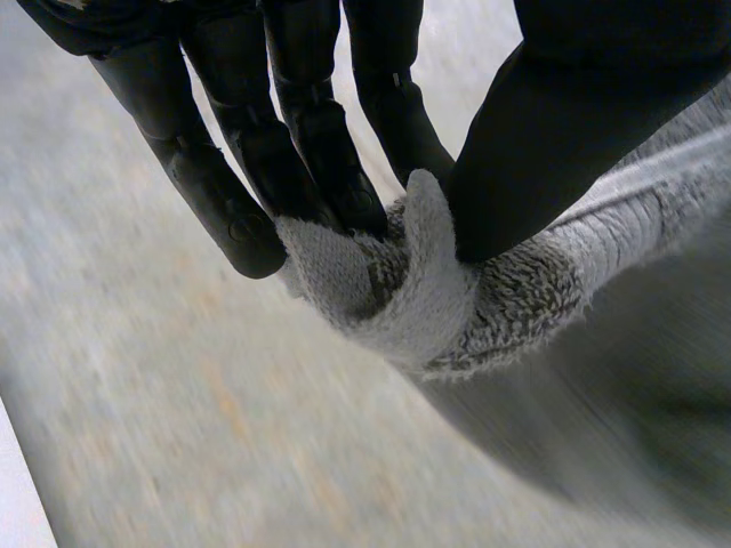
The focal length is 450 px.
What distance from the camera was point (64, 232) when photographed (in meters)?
0.592

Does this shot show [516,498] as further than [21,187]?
No

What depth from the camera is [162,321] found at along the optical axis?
55.5 centimetres

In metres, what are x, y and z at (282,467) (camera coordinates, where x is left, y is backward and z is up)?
(0.095, -0.505, -0.215)

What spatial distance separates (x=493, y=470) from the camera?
0.502 metres

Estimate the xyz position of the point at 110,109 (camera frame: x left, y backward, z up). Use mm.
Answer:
(364, -631, 240)

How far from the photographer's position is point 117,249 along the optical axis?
1.909 ft

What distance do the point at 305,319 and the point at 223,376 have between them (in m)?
0.119

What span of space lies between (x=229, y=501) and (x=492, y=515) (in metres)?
0.292

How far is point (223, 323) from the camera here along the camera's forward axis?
55.0 cm

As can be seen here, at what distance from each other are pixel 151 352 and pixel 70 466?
15.6 centimetres

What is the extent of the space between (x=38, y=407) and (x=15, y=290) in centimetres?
15.7

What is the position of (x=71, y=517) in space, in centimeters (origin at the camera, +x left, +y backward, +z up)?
(33.4, -50.3, -27.2)

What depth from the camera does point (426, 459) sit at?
504 mm

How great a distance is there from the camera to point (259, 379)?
531 millimetres

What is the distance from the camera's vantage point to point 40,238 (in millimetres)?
593

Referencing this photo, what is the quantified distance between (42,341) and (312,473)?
377mm

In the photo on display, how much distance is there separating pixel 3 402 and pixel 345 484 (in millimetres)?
427

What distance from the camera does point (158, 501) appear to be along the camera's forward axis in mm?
502
